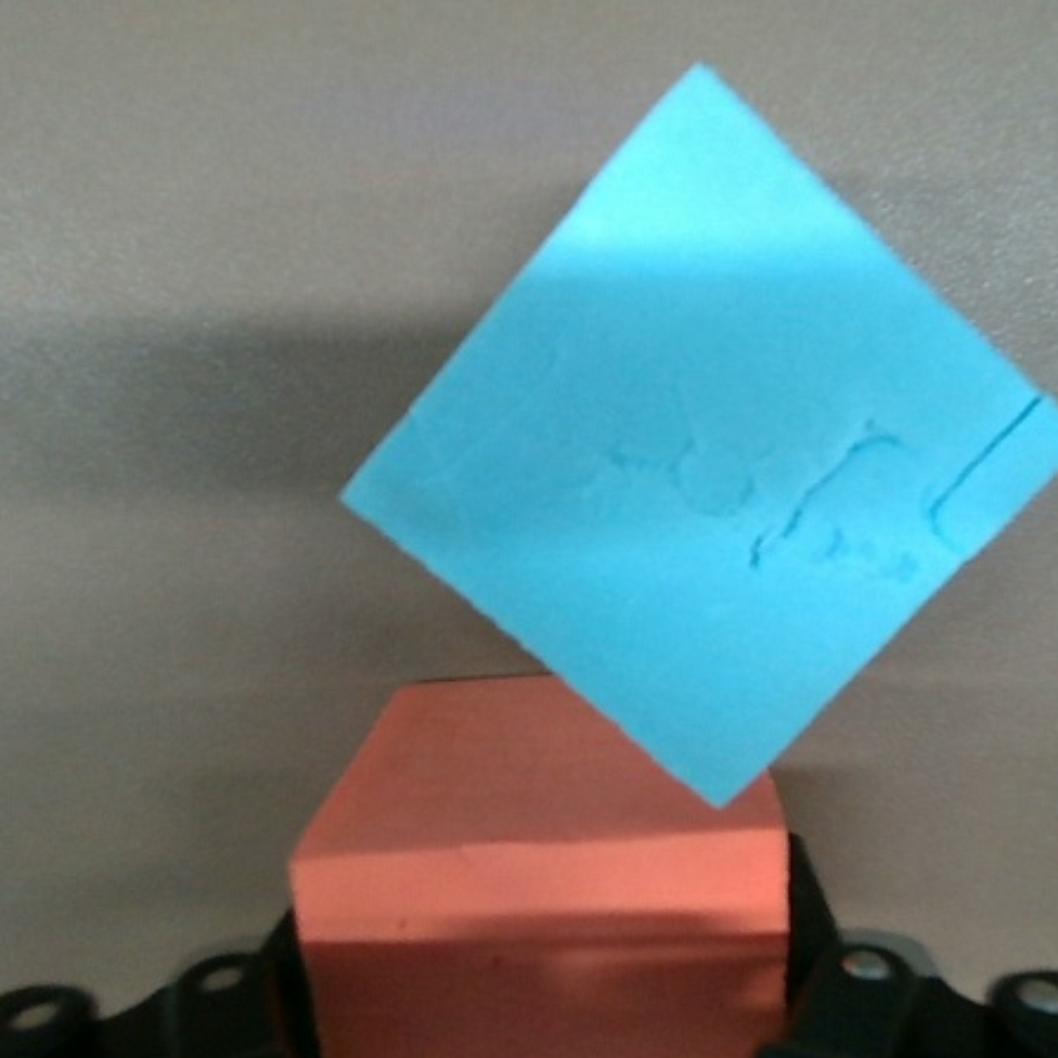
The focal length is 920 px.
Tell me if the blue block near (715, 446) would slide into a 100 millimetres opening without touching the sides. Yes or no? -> Yes
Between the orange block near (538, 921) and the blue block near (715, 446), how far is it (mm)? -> 63 millimetres
